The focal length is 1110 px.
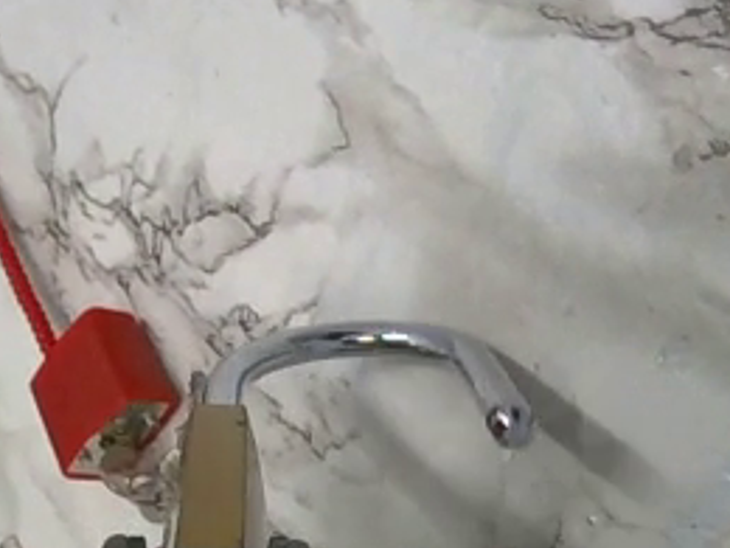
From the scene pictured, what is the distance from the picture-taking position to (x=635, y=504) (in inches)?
7.91

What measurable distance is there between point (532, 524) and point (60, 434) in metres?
0.124

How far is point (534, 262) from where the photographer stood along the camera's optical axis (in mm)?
221

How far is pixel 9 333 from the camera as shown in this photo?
0.321 metres

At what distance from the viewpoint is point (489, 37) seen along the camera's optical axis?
23.4 centimetres

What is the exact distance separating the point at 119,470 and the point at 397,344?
0.302ft

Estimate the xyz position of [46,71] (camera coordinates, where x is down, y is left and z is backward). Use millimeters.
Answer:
(-59, 93, -325)

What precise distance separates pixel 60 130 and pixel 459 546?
17.2 centimetres

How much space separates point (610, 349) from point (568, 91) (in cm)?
5.1

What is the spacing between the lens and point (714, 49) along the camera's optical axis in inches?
8.09

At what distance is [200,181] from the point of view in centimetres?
28.0

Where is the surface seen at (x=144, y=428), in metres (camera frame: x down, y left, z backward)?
(0.039, 0.055, -0.271)

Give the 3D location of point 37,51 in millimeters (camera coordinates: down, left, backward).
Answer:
(-65, 97, -328)

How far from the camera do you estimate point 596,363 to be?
21.0 cm

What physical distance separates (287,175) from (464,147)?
4.8 centimetres

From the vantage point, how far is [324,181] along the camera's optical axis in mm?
255

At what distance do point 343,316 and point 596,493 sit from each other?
0.071 metres

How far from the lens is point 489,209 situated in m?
0.229
